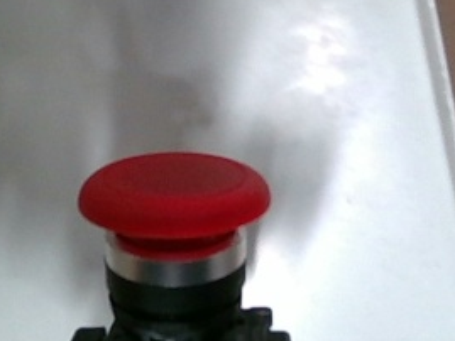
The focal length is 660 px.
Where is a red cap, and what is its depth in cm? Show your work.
Position in the image: (169, 205)
Opposite edges: (78, 205), (268, 205)
Size in pixels = 268 - 78 = 190 px
Actual size ≈ 3.8 cm
Distance = focal length * actual size / size in pixels = 660 * 3.8 / 190 = 13.2 cm
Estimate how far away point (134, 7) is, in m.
0.186
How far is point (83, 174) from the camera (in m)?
0.193
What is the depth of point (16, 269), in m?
0.197
